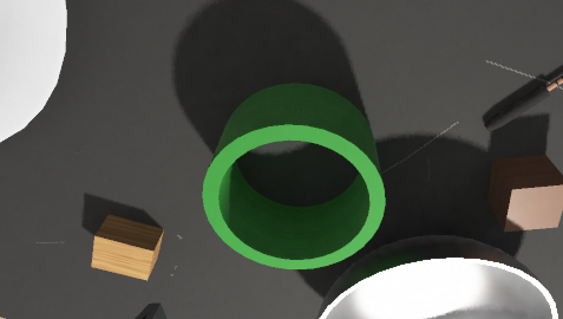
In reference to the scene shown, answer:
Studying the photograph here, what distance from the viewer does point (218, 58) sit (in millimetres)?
222

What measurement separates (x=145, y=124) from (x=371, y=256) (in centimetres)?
15.1

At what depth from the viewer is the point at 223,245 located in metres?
0.292

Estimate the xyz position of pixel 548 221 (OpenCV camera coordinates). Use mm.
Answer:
(154, 35, 220)

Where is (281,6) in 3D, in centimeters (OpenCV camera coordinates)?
(0.1, -7.2, 20.6)

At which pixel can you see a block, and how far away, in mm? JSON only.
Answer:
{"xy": [126, 247], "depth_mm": 270}

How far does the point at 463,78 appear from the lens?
0.214 m

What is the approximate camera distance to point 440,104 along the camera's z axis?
223mm

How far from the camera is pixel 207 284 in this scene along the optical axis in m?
0.315

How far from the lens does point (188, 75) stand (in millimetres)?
229

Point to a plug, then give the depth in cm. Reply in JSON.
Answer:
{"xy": [524, 103], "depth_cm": 21.1}

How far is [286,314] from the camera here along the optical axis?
0.328 meters

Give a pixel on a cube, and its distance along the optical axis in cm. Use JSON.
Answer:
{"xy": [527, 193], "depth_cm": 21.1}

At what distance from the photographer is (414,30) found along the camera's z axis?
204 mm
